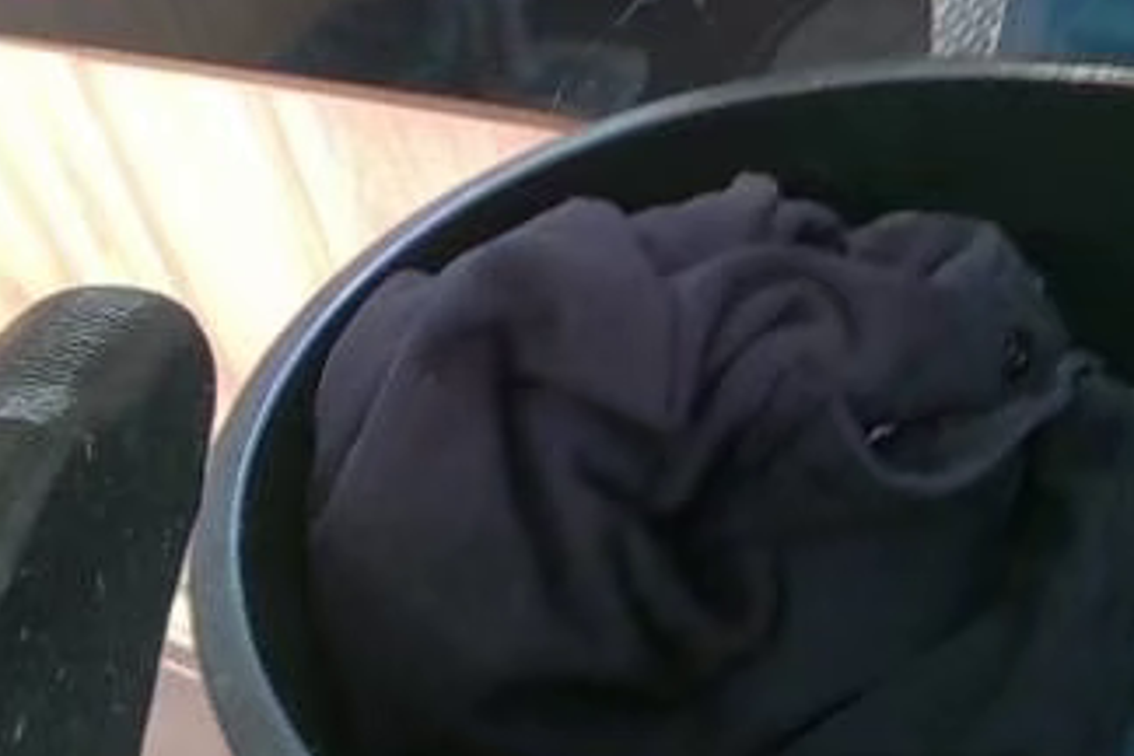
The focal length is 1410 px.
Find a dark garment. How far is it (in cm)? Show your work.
Location: (743, 526)
Endpoints: (318, 511), (1131, 673)
Size in pixels = sqrt((1131 - 318)^2 + (673 - 511)^2) = 829 px
Physical size: about 17.3 cm
Depth = focal length * physical size / size in pixels = 1410 * 17.3 / 829 = 29.4 cm
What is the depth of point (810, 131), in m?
0.398
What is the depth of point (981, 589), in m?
0.295
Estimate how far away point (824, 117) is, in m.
0.396
